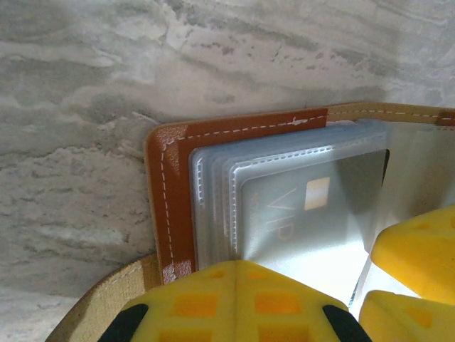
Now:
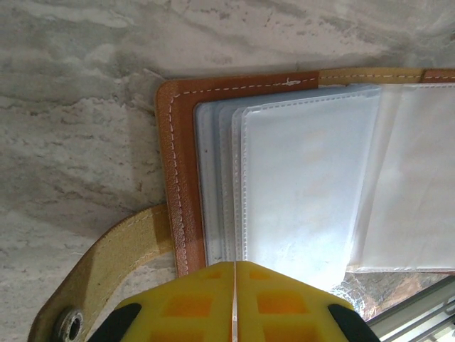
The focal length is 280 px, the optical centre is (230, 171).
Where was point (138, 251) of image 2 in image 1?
hidden
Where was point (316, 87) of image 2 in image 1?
[324, 126]
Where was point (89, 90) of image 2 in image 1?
[66, 139]
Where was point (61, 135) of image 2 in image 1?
[32, 190]
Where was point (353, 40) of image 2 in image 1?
[364, 73]
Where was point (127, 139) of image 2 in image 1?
[112, 189]
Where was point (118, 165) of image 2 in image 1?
[101, 217]
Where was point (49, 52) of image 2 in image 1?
[15, 97]
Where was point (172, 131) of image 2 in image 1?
[164, 180]
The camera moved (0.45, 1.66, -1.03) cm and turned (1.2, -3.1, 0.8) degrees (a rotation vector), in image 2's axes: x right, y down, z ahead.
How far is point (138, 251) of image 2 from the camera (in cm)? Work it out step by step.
Match in image 1: hidden, so can't triangulate
Estimated depth ≈ 9.8 cm
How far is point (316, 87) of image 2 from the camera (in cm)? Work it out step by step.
Match in image 1: (324, 126)
Lens distortion: small
Without the rotation = (324, 126) rotated by (-1.2, 3.1, -0.8) degrees = (340, 130)
Disparity in y = 130 - 87 = 43 px
Pixels from centre = 130 - 171 = -41 px
Depth = (focal length * move down - pixels from centre * move ahead) / disparity = (280 * 1.66 - (-41) * (-1.03)) / 43 = (464.8 - 42.23) / 43 = 422.57 / 43 = 9.8 cm
